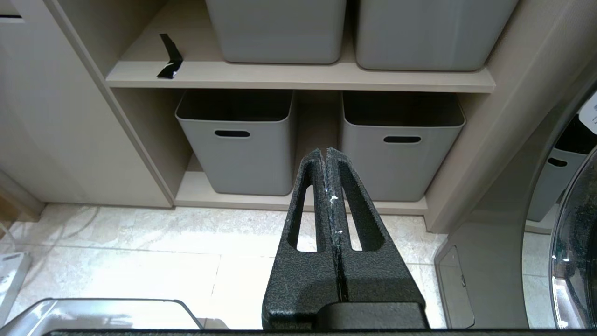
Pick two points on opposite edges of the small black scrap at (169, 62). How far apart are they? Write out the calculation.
True size ≈ 8.2 cm
Opposite edges: (169, 79), (171, 40)
Size in pixels = √((171 - 169)² + (79 - 40)²) = 39 px
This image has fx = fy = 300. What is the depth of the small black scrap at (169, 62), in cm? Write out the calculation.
Depth = focal length × true size / size in pixels = 300 × 8.2 / 39 = 63.1 cm
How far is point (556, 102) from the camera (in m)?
0.474
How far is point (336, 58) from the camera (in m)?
0.598
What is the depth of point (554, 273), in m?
0.420
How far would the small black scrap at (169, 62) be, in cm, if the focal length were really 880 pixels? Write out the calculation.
Depth = focal length × true size / size in pixels = 880 × 8.2 / 39 = 185.0 cm
